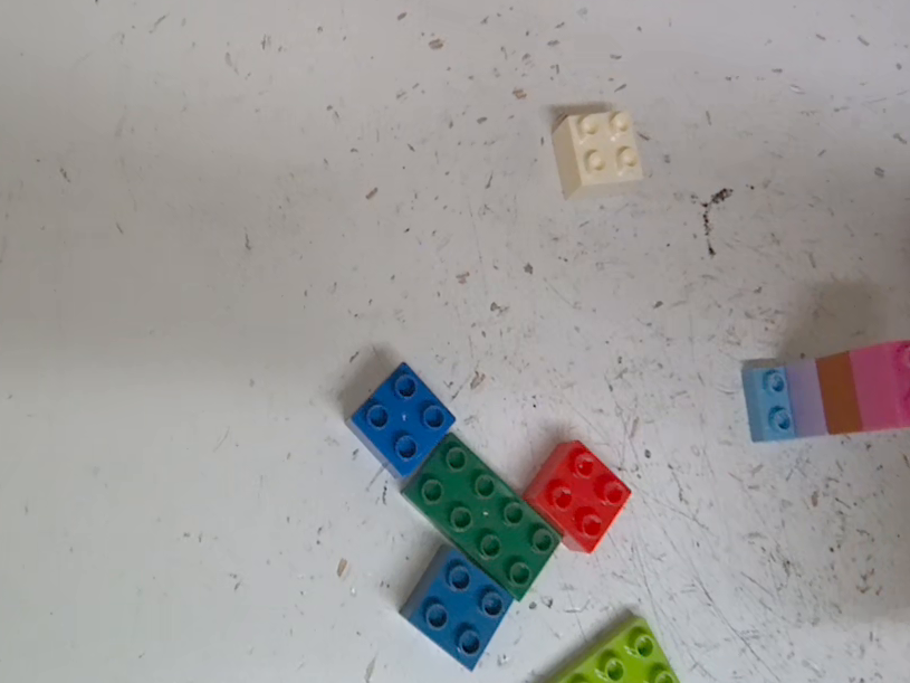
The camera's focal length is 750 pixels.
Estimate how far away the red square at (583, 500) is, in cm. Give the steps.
Real size ~ 3.4 cm
Edge pixels: (545, 465), (610, 525)
Size in pixels = sqrt((610 - 545)**2 + (525 - 465)**2) = 88 px
Depth = focal length * real size / size in pixels = 750 * 3.4 / 88 = 29.0 cm
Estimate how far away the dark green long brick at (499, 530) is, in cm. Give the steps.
Real size ~ 6.3 cm
Edge pixels: (425, 462), (542, 570)
Size in pixels = sqrt((542 - 425)**2 + (570 - 462)**2) = 159 px
Depth = focal length * real size / size in pixels = 750 * 6.3 / 159 = 29.7 cm
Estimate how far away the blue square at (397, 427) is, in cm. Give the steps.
Real size ~ 3.2 cm
Edge pixels: (374, 451), (433, 392)
Size in pixels = sqrt((433 - 374)**2 + (451 - 392)**2) = 83 px
Depth = focal length * real size / size in pixels = 750 * 3.2 / 83 = 28.9 cm
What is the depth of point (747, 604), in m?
0.331
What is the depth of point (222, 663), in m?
0.289
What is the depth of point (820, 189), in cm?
37.6
